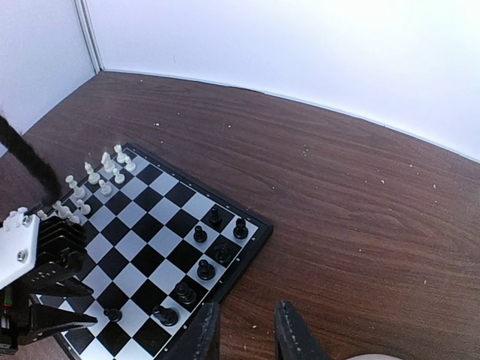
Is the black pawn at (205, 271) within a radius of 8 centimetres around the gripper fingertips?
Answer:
no
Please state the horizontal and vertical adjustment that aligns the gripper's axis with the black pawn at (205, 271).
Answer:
4.2 centimetres to the left / 10.7 centimetres down
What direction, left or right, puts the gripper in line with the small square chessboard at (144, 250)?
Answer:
left
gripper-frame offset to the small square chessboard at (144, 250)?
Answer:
12.0 centimetres to the left / 10.3 centimetres down / 15.7 centimetres forward
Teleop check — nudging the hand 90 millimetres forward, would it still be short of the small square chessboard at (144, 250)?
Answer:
yes
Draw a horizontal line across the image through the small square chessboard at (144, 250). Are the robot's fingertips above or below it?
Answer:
below
